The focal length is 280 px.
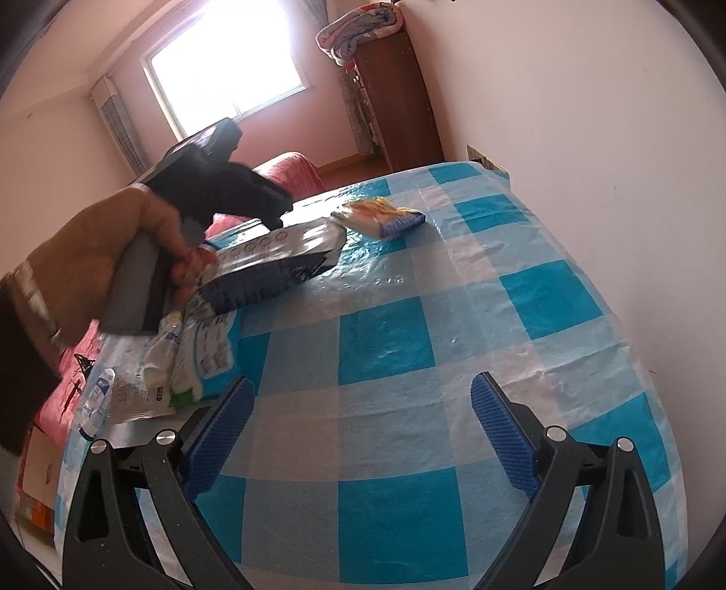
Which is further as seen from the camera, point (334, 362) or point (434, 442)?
point (334, 362)

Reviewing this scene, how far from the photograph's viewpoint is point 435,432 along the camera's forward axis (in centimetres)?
12.2

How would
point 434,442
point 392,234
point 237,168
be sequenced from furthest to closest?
point 392,234 → point 237,168 → point 434,442

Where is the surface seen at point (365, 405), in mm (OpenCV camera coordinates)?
(0, 57, 144)

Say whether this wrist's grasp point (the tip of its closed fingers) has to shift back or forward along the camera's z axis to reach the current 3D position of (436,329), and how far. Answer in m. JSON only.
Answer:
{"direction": "forward", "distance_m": 0.035}

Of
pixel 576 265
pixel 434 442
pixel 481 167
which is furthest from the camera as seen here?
pixel 481 167

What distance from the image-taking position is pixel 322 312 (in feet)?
0.676

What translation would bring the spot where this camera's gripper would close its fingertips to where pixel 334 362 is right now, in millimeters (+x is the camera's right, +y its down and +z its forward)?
(-20, 2, 42)

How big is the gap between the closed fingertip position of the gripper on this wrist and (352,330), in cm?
5.9

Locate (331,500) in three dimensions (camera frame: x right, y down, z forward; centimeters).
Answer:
(-1.6, 9.8, 11.0)

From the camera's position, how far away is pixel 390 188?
32.4 centimetres

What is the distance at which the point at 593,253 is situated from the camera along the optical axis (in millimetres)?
405

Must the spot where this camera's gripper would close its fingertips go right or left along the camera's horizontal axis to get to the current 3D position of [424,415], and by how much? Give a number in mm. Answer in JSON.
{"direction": "right", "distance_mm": 28}

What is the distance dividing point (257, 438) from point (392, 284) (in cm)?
14.1

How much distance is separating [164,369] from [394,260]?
20.6 centimetres

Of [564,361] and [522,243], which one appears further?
[522,243]

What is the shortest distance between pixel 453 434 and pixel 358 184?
0.333 metres

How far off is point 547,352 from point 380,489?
0.370 ft

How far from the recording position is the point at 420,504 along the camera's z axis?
9.9 centimetres

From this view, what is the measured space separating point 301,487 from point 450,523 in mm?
76

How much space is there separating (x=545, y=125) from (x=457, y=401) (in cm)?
59.3

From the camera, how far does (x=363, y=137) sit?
7.231ft

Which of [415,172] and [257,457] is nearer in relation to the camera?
[257,457]

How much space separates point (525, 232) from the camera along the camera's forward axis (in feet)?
0.657

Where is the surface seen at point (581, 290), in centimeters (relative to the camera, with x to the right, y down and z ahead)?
(14.4, -0.7, 14.5)

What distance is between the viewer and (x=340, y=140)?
2.275 m

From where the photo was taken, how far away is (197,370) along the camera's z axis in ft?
0.575
